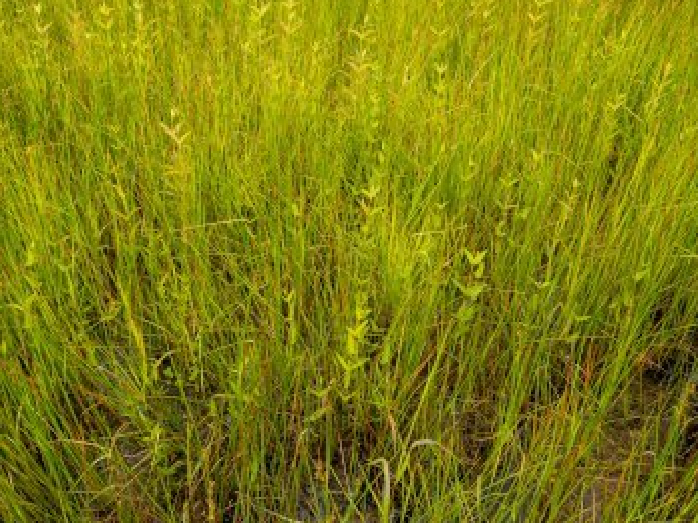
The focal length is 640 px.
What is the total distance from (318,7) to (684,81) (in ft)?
3.66

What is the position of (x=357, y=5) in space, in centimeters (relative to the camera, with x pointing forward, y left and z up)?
(227, -2, 95)

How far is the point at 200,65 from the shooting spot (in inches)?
71.0

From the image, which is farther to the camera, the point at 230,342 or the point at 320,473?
the point at 230,342

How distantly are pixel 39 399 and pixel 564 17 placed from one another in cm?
193

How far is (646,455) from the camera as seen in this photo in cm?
139

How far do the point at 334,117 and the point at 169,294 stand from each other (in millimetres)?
691

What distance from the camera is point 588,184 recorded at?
1638 mm

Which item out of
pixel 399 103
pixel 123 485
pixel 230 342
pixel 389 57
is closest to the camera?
pixel 123 485

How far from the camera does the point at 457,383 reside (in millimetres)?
1319

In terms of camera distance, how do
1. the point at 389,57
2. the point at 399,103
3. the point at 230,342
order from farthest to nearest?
the point at 389,57
the point at 399,103
the point at 230,342

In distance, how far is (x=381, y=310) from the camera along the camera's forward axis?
4.57 feet

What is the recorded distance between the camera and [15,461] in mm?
1109

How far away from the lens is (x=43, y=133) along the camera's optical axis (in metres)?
1.47

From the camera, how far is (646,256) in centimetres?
150

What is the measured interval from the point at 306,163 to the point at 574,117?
0.77m

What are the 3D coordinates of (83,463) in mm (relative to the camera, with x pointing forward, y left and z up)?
(1111, 474, -350)

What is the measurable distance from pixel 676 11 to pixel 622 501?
78.2 inches

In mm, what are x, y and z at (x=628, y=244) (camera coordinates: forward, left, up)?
(1522, -587, 53)

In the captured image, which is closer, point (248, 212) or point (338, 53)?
point (248, 212)

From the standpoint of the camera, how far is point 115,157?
1.59m

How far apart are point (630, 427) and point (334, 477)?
622mm

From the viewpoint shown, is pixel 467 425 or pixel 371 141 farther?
pixel 371 141
